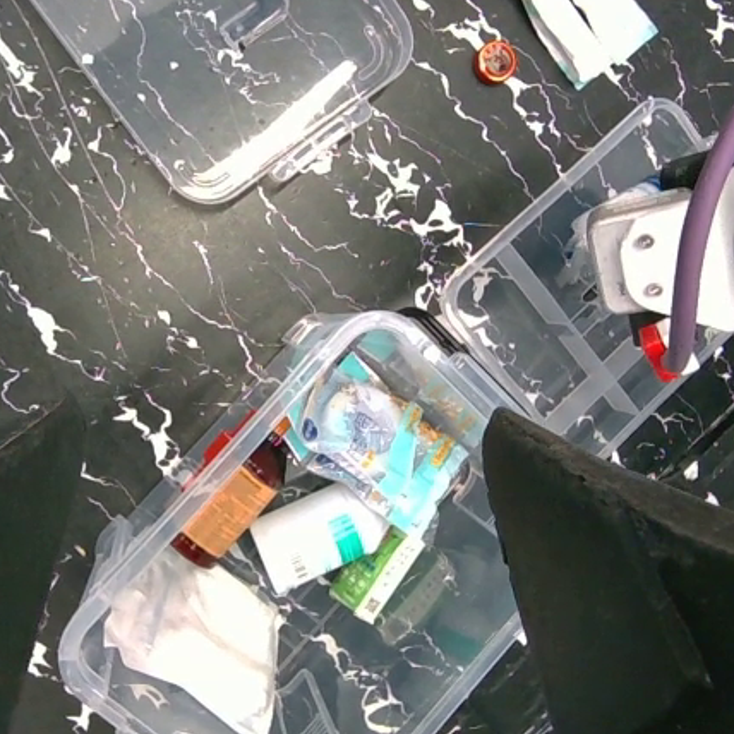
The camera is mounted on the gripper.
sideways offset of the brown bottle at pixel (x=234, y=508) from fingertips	0.028 m left
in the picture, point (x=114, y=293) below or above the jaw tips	above
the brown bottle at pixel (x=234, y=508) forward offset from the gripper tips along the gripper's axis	0.081 m
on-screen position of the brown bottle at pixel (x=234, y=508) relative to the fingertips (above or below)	below
